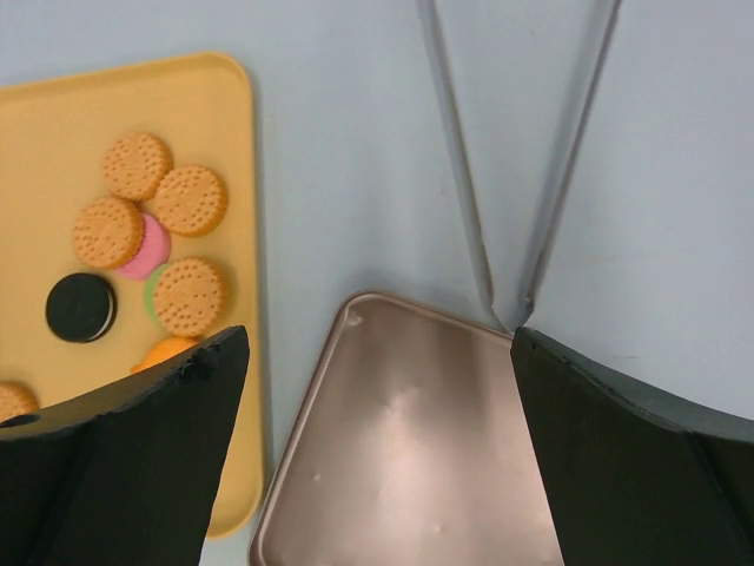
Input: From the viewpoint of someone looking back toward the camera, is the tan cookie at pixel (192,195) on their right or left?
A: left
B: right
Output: B
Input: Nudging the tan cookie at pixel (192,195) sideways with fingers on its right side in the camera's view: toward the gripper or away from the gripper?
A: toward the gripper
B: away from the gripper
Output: B
